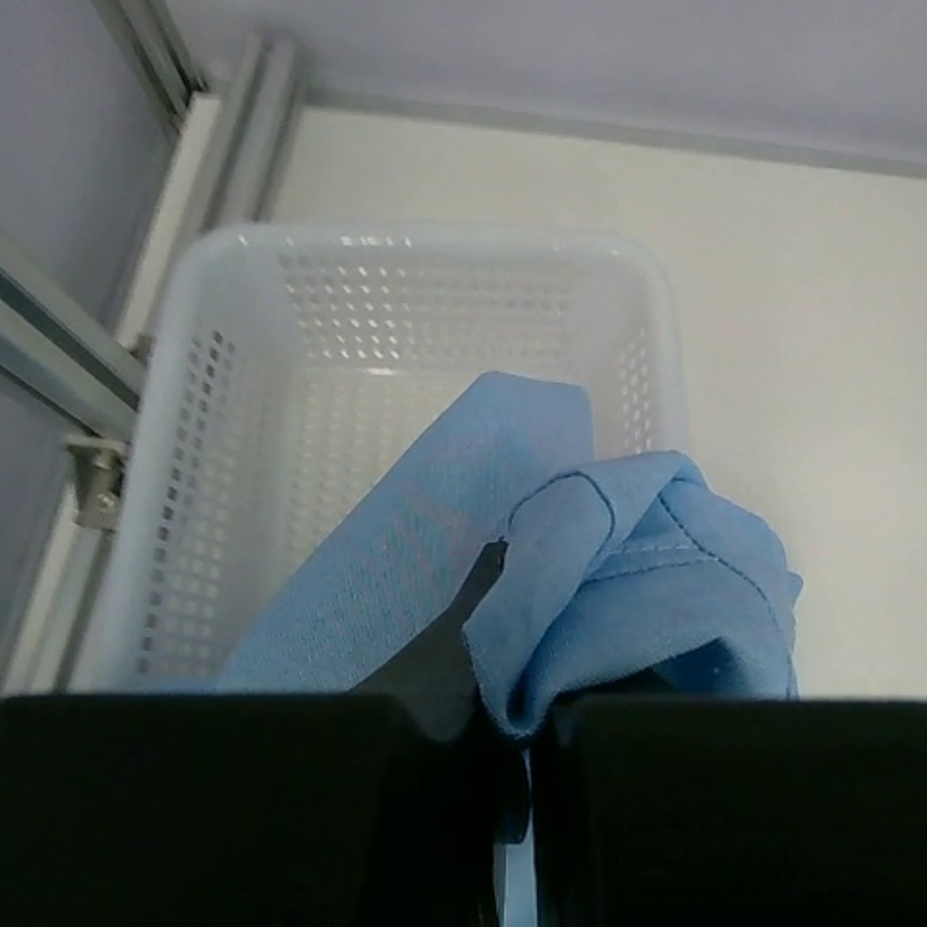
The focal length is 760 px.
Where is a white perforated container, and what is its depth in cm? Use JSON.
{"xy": [317, 342], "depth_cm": 46.4}
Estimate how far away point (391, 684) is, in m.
0.082
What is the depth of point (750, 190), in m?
0.547
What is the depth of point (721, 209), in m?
0.541
